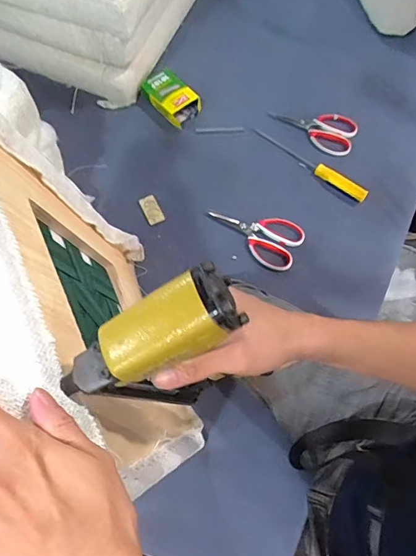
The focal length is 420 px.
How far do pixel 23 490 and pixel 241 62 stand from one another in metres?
1.232

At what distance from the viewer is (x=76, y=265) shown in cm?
54.8

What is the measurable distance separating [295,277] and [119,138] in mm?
480

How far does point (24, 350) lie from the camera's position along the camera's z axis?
29.6cm

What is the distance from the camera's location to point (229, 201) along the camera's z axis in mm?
869

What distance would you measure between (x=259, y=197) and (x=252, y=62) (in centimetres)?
57.5

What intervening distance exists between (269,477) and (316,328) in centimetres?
42.6

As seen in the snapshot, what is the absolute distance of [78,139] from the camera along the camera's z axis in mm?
906

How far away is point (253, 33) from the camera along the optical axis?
1.155 m

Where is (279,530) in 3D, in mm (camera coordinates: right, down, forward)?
(112, 394, 624)

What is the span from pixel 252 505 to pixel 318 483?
135 millimetres

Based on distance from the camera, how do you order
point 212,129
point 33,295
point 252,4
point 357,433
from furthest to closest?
point 252,4, point 212,129, point 357,433, point 33,295

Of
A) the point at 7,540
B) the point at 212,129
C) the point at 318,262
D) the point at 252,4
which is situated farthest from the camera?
the point at 252,4

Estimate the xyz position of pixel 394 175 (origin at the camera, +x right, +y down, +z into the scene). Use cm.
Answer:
(39.6, -21.4, 90.7)

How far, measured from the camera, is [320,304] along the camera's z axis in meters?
0.782

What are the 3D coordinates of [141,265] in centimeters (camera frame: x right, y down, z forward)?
(-12.5, -2.0, 80.7)

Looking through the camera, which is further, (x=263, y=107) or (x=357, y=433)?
(x=263, y=107)

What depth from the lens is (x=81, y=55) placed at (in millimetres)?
920

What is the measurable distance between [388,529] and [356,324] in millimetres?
217

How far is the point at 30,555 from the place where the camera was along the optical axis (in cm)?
21.6

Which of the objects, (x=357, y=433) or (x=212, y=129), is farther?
(x=212, y=129)

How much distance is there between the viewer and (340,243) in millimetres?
822

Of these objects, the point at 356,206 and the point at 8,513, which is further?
the point at 356,206
